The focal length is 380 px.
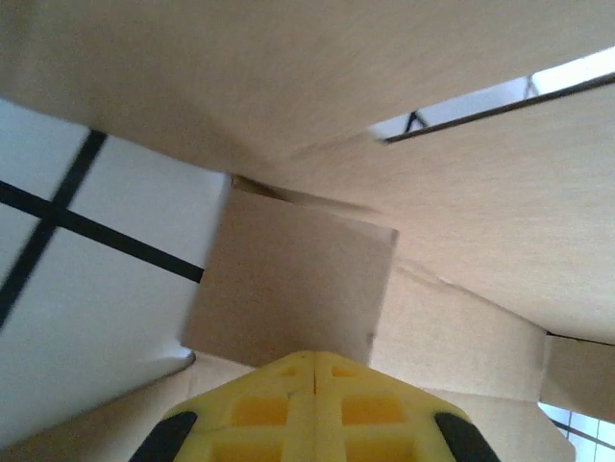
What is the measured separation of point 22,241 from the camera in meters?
0.078

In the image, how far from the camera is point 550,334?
28.3 centimetres

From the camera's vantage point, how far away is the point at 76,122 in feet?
0.275

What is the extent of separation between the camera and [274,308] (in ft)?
0.330

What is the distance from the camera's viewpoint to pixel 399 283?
16.0 centimetres

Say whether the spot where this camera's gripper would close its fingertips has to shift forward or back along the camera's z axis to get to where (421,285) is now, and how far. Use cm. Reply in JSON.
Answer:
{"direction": "forward", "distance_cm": 7.7}

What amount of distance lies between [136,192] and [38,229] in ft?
0.072

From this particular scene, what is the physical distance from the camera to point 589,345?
27.1 centimetres

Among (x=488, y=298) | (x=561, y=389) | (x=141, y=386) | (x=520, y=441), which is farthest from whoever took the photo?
(x=561, y=389)

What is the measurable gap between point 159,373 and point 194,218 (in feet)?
0.134

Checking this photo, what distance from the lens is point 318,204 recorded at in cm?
11.0

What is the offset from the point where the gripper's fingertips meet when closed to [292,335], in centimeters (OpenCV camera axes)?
(-0.5, -0.8, 0.5)

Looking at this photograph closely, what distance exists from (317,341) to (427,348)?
0.318 ft

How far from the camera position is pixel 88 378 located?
0.282 feet

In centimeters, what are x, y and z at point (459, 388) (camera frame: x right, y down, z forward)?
(8.0, 8.0, 19.6)

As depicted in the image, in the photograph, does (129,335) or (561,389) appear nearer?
(129,335)

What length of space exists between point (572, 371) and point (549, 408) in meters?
0.036

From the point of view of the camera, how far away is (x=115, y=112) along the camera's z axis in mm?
81

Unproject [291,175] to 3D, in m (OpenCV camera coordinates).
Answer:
(-0.004, -0.015, 0.099)

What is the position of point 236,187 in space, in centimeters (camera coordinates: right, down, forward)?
(-2.0, -1.3, 10.8)

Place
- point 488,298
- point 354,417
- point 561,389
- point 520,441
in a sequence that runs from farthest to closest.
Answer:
point 561,389 → point 520,441 → point 488,298 → point 354,417

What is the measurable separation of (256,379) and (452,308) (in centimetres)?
14.0

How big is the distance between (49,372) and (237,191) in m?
0.061

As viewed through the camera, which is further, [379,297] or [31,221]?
[379,297]

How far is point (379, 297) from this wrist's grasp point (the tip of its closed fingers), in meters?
0.026

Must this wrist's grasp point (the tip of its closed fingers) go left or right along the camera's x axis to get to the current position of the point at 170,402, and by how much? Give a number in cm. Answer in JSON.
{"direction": "left", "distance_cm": 3.7}
